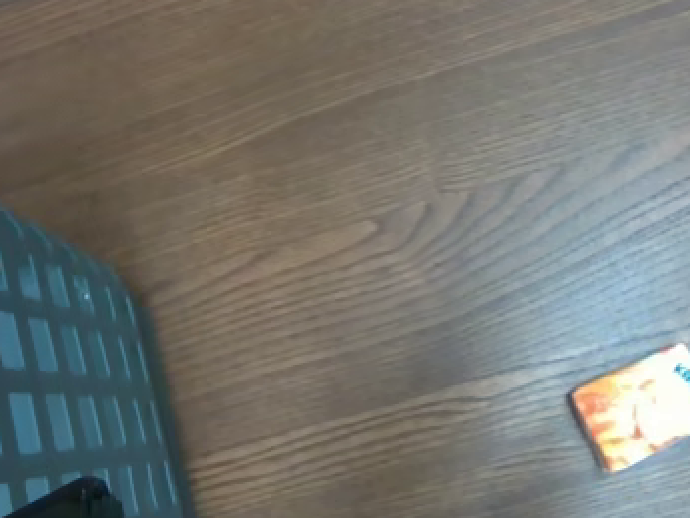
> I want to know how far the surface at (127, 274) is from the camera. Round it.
Maybe 0.49 m.
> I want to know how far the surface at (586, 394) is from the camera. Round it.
Maybe 0.36 m.
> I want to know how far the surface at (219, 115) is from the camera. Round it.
Maybe 0.49 m.
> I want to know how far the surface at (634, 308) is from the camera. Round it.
Maybe 0.39 m.
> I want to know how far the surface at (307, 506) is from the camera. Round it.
Maybe 0.42 m.
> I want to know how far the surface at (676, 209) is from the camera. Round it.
Maybe 0.39 m.
